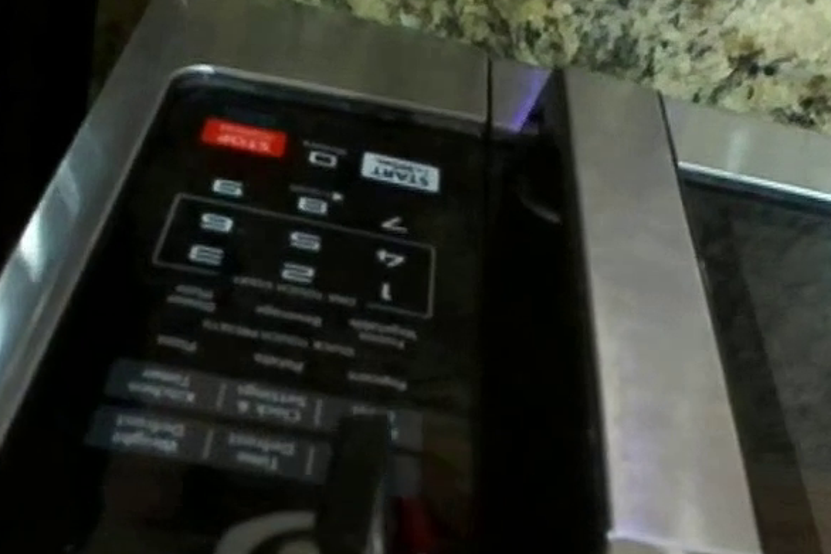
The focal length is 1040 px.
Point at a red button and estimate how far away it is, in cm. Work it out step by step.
Position in the image: (229, 135)
Opposite edges: (203, 129), (285, 146)
Span in pixels = sqrt((285 - 203)^2 + (146 - 129)^2) = 84 px
Actual span: about 2.2 cm
Depth = focal length * actual span / span in pixels = 1040 * 2.2 / 84 = 27.2 cm
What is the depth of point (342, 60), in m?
0.307
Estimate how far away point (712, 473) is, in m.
0.166
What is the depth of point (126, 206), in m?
0.248
